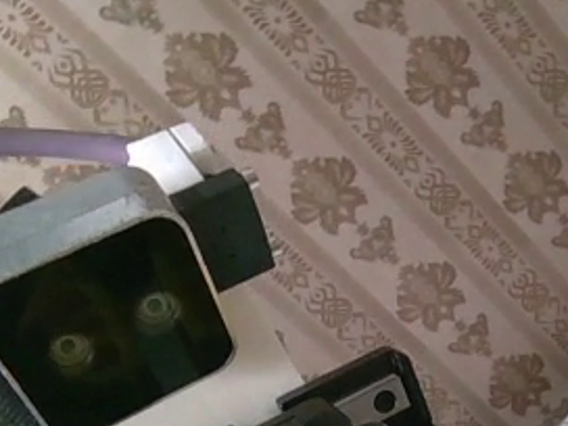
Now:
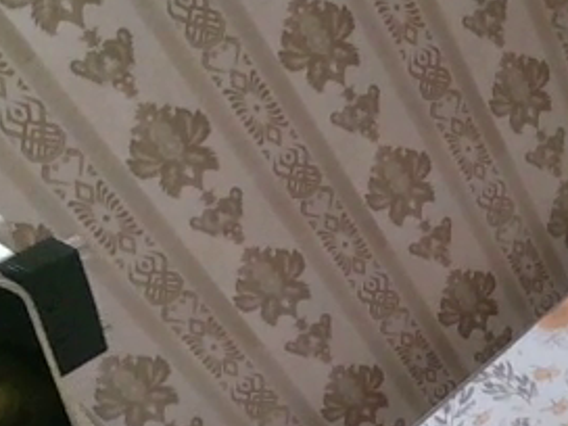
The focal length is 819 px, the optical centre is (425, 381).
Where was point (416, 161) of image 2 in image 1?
[547, 161]
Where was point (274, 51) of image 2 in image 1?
[401, 90]
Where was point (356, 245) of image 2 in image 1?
[500, 247]
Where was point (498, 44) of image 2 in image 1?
out of view
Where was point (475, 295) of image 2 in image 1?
out of view
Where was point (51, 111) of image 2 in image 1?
hidden
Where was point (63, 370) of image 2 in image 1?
moved
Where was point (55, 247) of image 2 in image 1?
moved
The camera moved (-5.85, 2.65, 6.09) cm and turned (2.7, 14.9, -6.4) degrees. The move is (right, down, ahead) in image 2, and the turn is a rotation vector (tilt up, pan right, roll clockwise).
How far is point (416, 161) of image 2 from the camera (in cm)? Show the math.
Same point in image 1: (547, 161)
Lens distortion: small
Without the rotation = (547, 161) rotated by (-2.7, -14.9, 6.4) degrees = (354, 206)
Parallax in x = 354 - 416 = -62 px
Pixels from centre = 354 - 425 = -71 px
Depth = (focal length * move right - pixels from centre * move ahead) / parallax = (819 * (-5.85) - (-71) * 6.09) / (-62) = (-4791.15 - (-432.39)) / (-62) = -4358.76 / (-62) = 70.3 cm
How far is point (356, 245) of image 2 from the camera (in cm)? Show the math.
Same point in image 1: (500, 247)
Lens distortion: small
Without the rotation = (500, 247) rotated by (-2.7, -14.9, 6.4) degrees = (299, 283)
Parallax in x = 299 - 356 = -57 px
Pixels from centre = 299 - 425 = -126 px
Depth = (focal length * move right - pixels from centre * move ahead) / parallax = (819 * (-5.85) - (-126) * 6.09) / (-57) = (-4791.15 - (-767.34)) / (-57) = -4023.81 / (-57) = 70.6 cm
